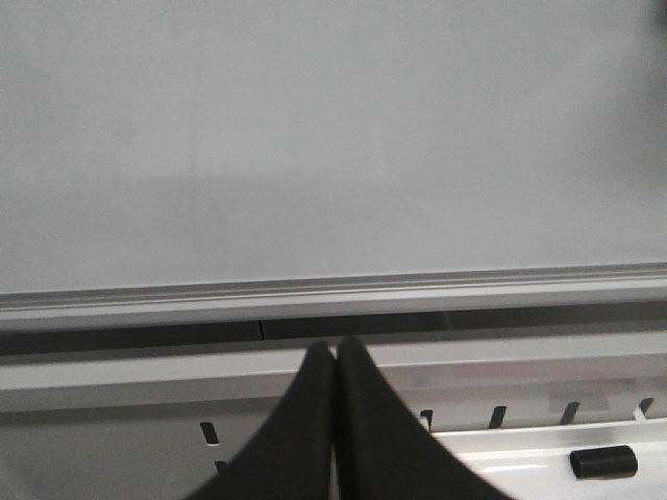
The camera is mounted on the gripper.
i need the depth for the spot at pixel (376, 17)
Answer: The spot at pixel (376, 17) sits about 21.6 centimetres away.
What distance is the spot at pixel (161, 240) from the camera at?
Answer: Looks like 24.8 centimetres.
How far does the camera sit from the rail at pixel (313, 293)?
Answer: The camera is 23.4 centimetres from the rail at pixel (313, 293).
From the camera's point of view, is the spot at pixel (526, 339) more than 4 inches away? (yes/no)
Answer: Yes
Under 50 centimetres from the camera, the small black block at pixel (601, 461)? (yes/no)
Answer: Yes
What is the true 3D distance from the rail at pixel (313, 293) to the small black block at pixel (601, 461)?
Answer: About 17.1 centimetres, straight-line.
